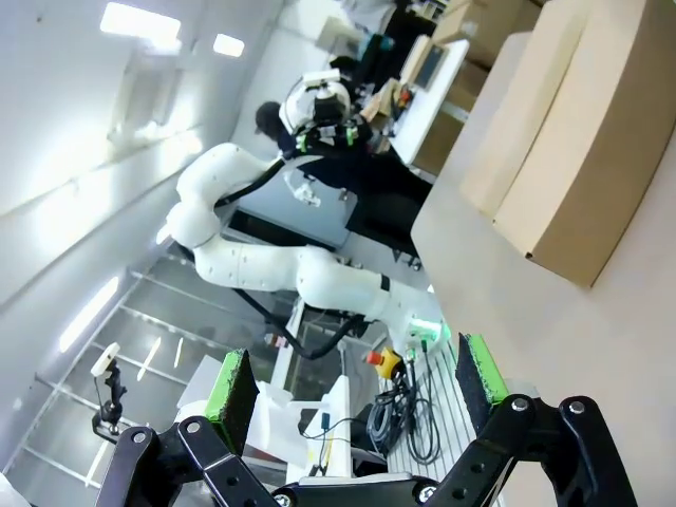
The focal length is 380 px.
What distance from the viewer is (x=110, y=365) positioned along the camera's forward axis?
62.5 centimetres

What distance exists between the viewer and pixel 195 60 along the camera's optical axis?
3.359 meters

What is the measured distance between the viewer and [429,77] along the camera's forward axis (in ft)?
5.249

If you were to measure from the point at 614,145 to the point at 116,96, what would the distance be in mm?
2903

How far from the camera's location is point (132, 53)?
2.205 m

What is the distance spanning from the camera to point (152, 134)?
10.214ft

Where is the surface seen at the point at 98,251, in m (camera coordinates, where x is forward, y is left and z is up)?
(2.912, 2.081, 0.077)

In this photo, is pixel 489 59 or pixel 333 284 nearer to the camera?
pixel 333 284

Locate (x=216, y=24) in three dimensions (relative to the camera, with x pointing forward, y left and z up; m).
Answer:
(3.423, 1.297, 2.504)

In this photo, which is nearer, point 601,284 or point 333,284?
point 601,284

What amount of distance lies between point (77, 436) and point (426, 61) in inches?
133.06

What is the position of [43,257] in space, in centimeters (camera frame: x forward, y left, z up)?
(203.1, 194.8, 2.4)

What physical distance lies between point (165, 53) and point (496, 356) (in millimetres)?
3328

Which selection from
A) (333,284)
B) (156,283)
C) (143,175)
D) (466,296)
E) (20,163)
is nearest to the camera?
(466,296)

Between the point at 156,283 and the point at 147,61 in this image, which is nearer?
the point at 147,61

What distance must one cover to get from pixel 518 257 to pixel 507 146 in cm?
17.2

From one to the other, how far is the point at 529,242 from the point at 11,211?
235.0cm

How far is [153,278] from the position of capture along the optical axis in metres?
4.003

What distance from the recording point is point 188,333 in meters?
3.546

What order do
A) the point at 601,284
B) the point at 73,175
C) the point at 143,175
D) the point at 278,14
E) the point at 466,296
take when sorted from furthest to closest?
the point at 278,14
the point at 143,175
the point at 73,175
the point at 466,296
the point at 601,284

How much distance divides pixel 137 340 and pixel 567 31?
374.4cm

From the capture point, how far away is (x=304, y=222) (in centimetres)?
573.5

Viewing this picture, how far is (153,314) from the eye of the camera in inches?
139.68
